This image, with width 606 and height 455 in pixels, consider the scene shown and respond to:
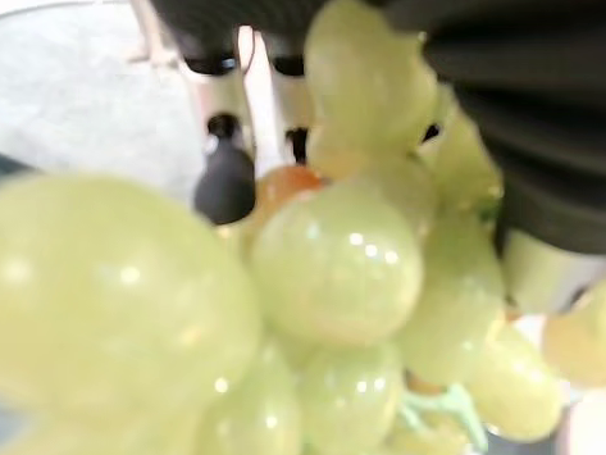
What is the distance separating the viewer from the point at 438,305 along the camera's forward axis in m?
0.077

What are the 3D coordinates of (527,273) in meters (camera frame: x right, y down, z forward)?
(0.043, 0.009, 0.074)

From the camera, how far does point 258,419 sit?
71 millimetres

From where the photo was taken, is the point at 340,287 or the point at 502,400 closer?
the point at 340,287

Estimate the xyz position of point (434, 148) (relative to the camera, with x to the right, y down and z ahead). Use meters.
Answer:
(0.030, -0.018, 0.088)

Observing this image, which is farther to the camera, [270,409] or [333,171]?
[333,171]

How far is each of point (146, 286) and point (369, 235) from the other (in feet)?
0.110

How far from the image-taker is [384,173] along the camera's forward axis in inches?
3.07

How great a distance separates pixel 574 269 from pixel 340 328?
4.4 cm

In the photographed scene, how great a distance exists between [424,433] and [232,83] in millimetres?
109

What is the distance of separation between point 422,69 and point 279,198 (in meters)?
0.047

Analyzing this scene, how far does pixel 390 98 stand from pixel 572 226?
1.55 inches

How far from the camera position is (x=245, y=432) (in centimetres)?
7.0

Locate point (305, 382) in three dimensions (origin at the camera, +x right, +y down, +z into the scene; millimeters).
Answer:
(1, 30, 77)

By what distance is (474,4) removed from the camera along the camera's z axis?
1.90 inches

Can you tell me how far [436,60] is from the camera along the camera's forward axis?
5.9 centimetres

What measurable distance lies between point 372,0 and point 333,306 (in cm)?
4.8

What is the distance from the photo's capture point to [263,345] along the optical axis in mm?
73

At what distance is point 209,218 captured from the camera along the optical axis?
0.105 metres

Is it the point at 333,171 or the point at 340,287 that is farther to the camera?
the point at 333,171

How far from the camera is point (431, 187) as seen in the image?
8.3 centimetres
